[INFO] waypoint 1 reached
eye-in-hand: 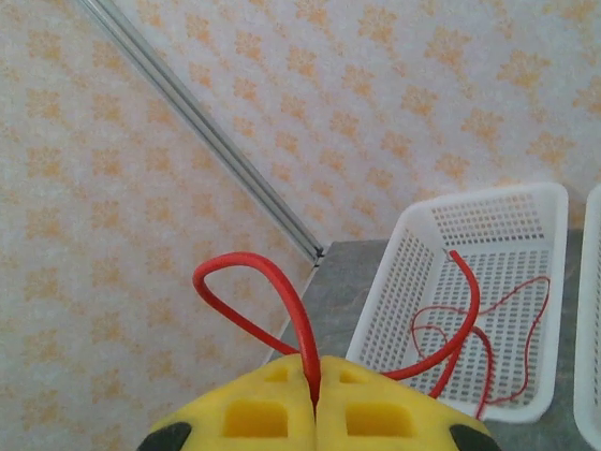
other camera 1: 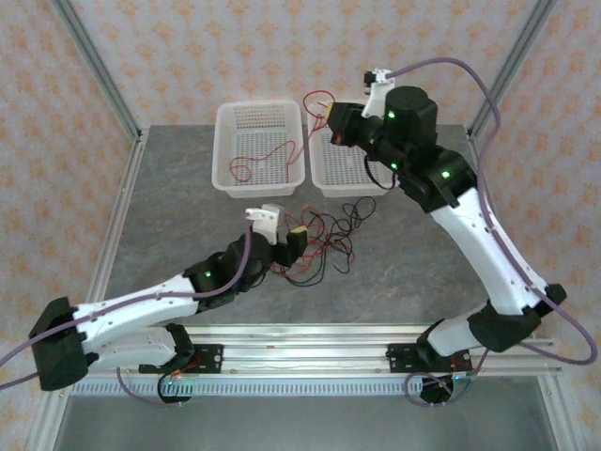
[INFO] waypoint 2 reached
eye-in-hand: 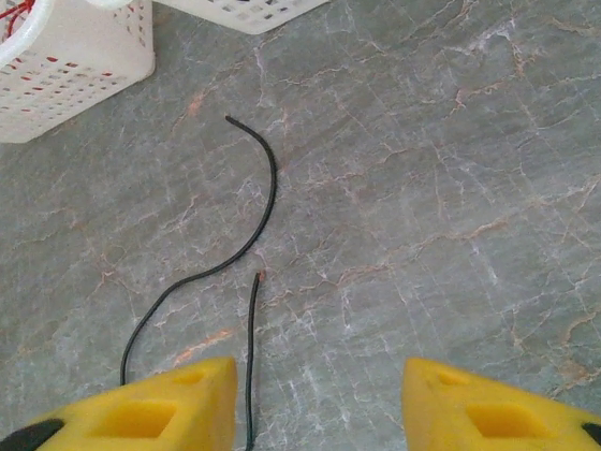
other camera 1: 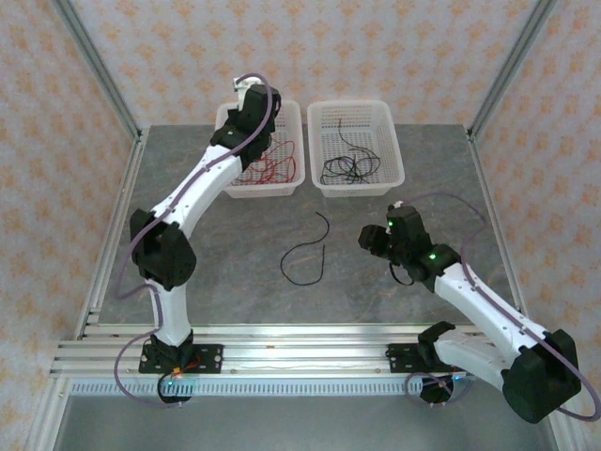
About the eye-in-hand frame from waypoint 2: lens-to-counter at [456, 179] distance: 8.2 inches
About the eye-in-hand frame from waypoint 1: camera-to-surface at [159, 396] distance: 30.2 inches
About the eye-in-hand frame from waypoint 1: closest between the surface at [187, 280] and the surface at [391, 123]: the surface at [391, 123]
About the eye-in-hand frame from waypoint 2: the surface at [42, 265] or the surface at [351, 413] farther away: the surface at [42, 265]
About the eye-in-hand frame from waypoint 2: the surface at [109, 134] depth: 14.4 inches
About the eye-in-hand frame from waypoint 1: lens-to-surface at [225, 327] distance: 34.2 inches
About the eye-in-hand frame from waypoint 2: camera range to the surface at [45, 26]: 9.4 inches
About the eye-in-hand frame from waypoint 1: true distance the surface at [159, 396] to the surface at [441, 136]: 25.9 inches
